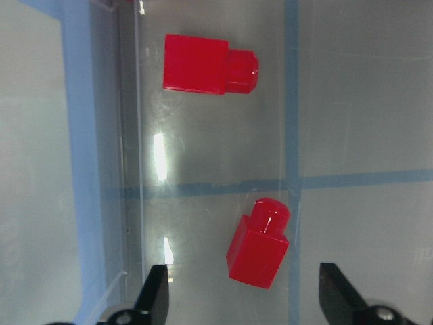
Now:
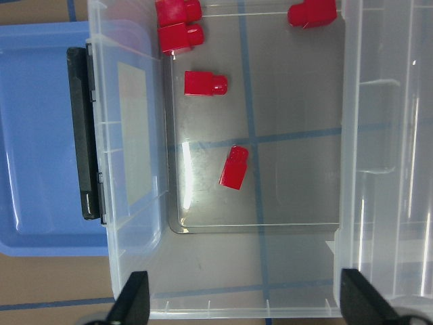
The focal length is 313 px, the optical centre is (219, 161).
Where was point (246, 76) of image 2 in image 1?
[286, 64]
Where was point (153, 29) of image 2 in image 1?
out of view
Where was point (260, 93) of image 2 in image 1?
[310, 98]
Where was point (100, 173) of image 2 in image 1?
out of view
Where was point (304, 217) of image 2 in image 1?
hidden
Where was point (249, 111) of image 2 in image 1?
[287, 131]
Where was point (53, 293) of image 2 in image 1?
out of view
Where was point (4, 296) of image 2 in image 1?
out of view
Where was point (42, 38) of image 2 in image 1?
out of view
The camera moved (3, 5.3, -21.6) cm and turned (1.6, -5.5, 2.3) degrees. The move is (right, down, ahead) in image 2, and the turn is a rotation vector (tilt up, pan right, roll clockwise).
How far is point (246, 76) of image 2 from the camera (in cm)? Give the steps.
Same point in image 1: (286, 64)
Lens distortion: small
Corrected for the turn = (286, 64) rotated by (-1.6, 5.5, -2.3) degrees = (314, 68)
Parallax in x = 314 - 246 = 68 px
Pixels from centre = 314 - 219 = 95 px
Depth = (focal length * move right - pixels from centre * move ahead) / parallax = (313 * 3 - 95 * (-21.6)) / 68 = (939 - (-2052)) / 68 = 2991 / 68 = 44.0 cm
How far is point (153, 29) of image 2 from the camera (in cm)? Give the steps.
Same point in image 1: out of view, so can't triangulate
Estimated depth ~ 40.9 cm
